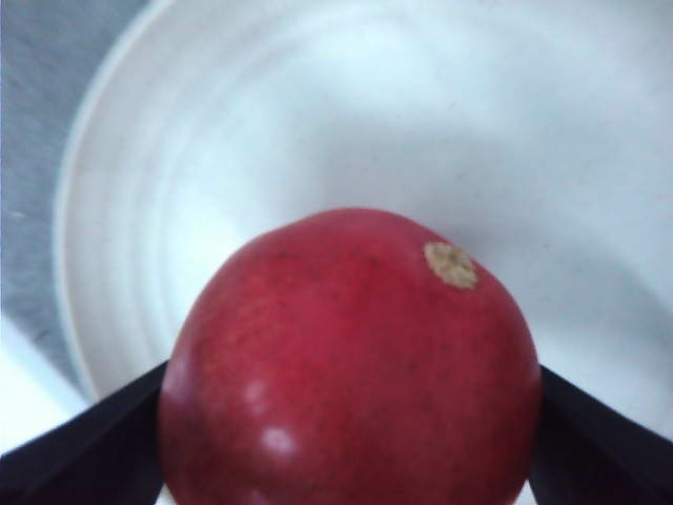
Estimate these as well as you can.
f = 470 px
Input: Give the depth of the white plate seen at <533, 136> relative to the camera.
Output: 0.120 metres.
